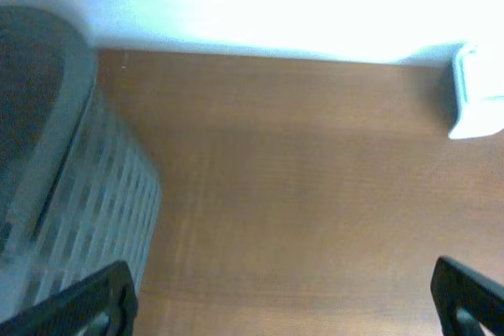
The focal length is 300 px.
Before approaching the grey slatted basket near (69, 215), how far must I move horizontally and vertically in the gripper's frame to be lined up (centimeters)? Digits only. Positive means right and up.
-16.4, -6.0
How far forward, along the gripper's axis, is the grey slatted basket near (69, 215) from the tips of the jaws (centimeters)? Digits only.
11.9
